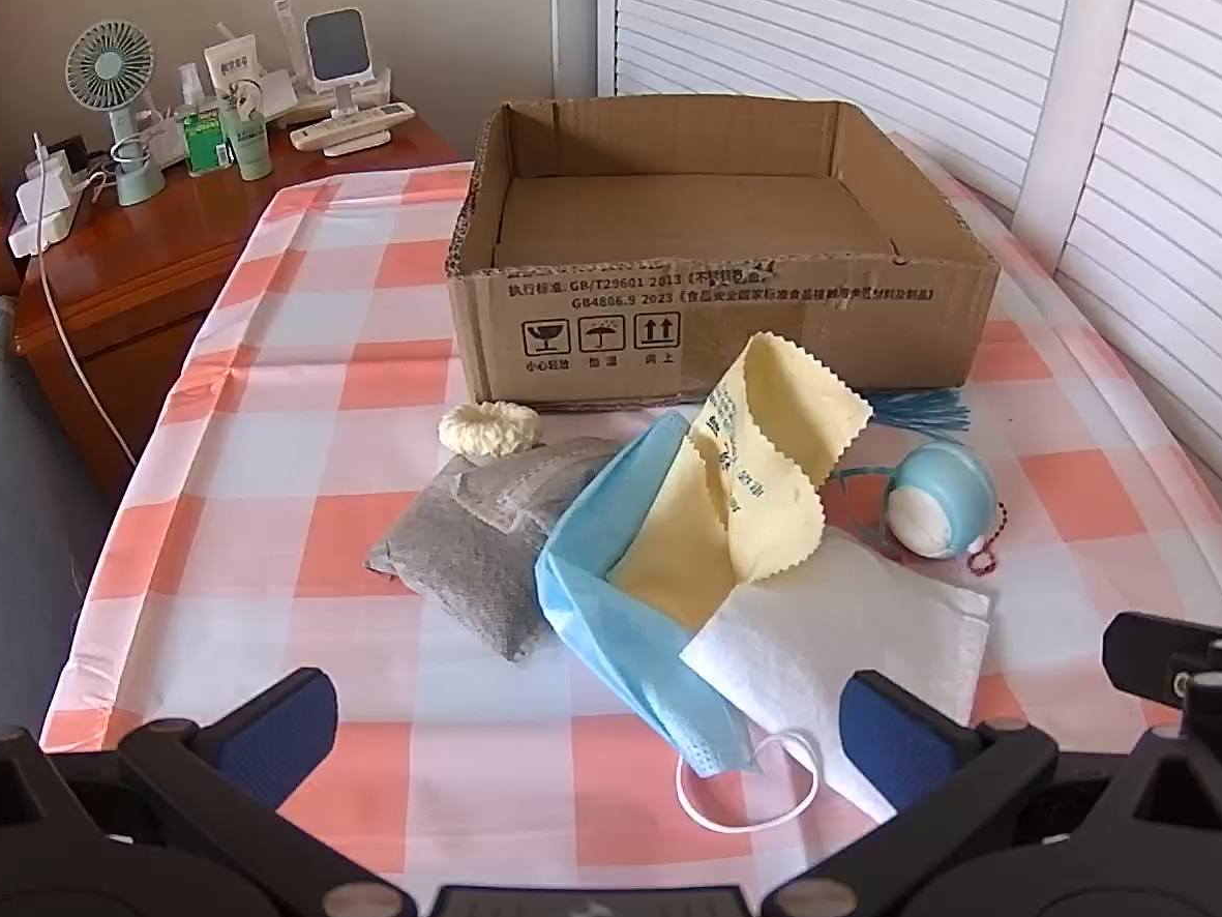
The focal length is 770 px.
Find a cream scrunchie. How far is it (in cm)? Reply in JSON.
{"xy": [490, 430], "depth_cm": 32.4}
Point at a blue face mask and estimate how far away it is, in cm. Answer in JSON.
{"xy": [609, 617], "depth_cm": 23.8}
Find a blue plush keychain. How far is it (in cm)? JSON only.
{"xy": [941, 502], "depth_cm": 27.5}
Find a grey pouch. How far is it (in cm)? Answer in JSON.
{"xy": [475, 543], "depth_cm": 28.9}
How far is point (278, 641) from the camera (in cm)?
28.2
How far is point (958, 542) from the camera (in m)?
0.278
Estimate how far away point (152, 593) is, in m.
0.291
